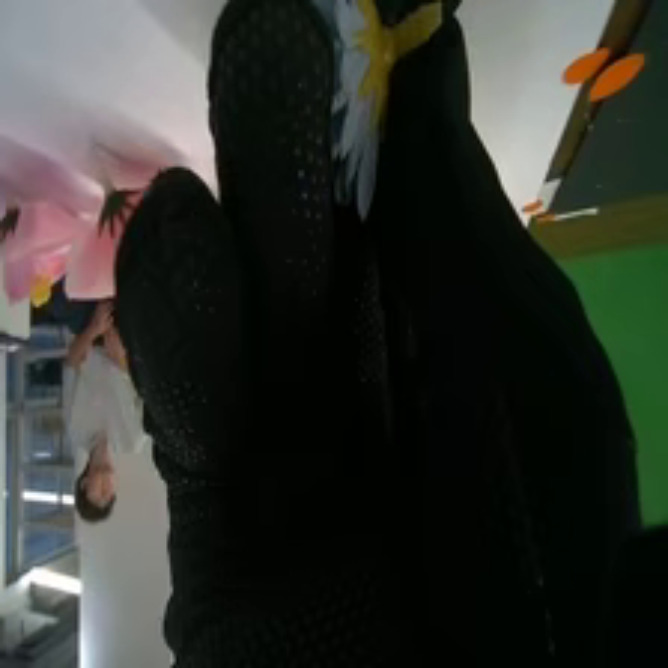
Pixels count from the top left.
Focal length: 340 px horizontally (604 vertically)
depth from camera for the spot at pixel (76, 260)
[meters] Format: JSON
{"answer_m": 0.143}
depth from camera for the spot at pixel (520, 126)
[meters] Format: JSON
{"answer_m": 0.142}
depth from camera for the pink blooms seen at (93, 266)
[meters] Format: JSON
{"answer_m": 0.139}
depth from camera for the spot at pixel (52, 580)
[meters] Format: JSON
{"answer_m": 3.627}
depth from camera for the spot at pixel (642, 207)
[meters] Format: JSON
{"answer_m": 0.227}
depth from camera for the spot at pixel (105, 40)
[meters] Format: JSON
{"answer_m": 0.097}
